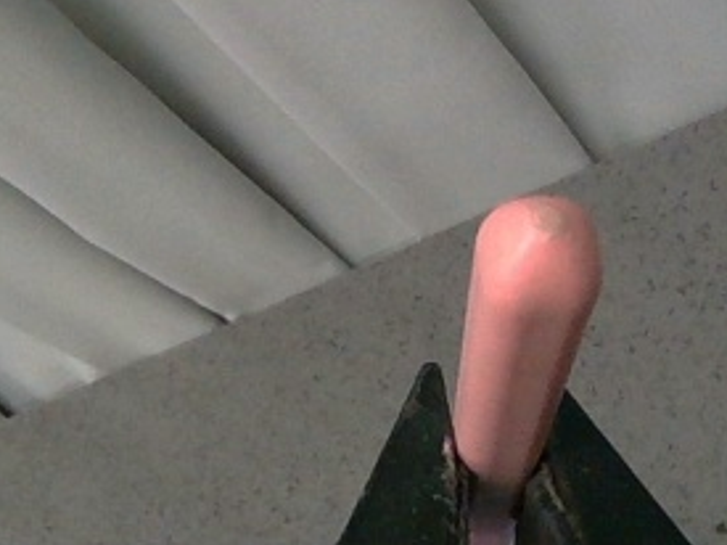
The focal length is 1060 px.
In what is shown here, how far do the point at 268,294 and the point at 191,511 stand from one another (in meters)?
0.12

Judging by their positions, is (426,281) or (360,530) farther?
(426,281)

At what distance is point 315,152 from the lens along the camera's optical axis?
504 mm

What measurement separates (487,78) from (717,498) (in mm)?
193

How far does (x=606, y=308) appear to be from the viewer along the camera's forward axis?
44.8 centimetres

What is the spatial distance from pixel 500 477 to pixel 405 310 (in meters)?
0.43

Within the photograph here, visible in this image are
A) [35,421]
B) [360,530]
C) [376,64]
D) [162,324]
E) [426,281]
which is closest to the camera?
[360,530]

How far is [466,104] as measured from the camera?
1.509ft

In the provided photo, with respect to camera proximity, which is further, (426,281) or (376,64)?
(426,281)

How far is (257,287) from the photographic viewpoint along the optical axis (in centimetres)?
56.4

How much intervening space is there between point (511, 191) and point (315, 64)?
129 millimetres

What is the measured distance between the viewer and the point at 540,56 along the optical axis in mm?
469

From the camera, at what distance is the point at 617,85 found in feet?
1.56

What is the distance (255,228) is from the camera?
1.746 ft

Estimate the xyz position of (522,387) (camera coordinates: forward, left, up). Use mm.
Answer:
(78, -12, -8)

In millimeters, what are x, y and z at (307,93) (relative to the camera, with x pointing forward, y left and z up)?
(444, 24, 76)

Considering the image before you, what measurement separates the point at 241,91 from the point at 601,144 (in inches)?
6.76

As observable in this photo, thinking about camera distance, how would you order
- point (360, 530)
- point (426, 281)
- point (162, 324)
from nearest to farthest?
point (360, 530) → point (426, 281) → point (162, 324)

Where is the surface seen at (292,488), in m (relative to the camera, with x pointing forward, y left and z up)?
(0.503, 0.033, -0.099)

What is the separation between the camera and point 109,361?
0.63 m

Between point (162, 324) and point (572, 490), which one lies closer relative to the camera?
point (572, 490)

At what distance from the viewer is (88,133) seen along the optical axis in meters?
0.46

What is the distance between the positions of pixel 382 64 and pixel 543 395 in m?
0.37
